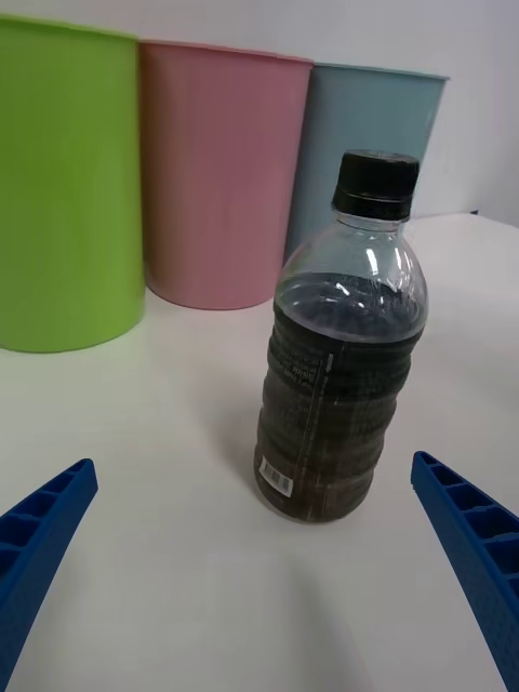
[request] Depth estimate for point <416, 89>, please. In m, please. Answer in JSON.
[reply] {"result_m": 0.386}
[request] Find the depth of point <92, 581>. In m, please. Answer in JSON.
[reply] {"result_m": 0.195}
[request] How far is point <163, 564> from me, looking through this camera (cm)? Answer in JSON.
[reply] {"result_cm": 20.5}
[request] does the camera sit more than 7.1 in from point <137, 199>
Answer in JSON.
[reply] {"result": true}
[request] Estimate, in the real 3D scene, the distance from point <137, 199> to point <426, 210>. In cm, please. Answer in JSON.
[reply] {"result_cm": 62.4}
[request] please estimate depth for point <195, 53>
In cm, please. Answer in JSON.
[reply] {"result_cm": 30.8}
